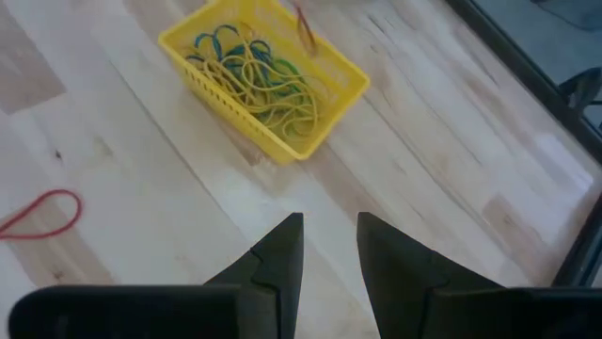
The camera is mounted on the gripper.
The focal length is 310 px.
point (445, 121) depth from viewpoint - 37.3 cm
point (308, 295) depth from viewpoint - 26.0 cm
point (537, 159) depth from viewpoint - 39.5 cm
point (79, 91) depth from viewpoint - 26.6 cm
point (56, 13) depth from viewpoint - 28.5 cm
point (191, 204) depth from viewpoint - 25.9 cm
